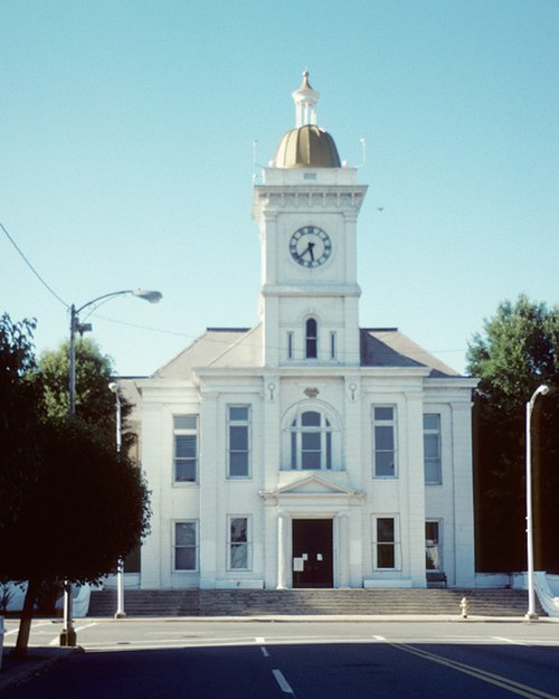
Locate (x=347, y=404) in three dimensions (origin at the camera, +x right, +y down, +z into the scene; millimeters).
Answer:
(2900, 2349, 53844)

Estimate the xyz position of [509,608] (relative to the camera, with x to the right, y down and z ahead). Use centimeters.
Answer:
(904, 1020, 4941)

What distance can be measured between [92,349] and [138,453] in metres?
6.44

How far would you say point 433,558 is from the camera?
182ft

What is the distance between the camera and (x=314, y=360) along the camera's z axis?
54375 millimetres

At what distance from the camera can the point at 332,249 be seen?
5538 cm

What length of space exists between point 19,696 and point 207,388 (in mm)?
35003

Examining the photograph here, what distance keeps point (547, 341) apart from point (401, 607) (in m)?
17.0

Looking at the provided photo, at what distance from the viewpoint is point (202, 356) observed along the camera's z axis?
58500 millimetres

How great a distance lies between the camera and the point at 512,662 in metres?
23.3

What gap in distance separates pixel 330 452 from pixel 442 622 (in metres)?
11.2

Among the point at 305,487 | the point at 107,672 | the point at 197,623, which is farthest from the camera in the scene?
the point at 305,487

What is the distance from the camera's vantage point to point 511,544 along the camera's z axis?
59.9 m

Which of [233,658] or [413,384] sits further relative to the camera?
[413,384]

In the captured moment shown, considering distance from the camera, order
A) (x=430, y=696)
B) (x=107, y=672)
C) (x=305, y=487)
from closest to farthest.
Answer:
(x=430, y=696) < (x=107, y=672) < (x=305, y=487)

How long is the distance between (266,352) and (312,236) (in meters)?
5.68

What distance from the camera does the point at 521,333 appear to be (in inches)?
2366

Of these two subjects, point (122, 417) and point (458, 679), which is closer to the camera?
point (458, 679)

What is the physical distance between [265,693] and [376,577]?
35.8 metres

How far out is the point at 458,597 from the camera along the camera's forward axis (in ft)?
166

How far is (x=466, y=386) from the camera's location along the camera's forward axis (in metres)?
55.9

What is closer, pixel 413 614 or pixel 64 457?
pixel 64 457

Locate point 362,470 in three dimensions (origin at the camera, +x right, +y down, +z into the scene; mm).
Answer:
(3567, 5171, 53781)
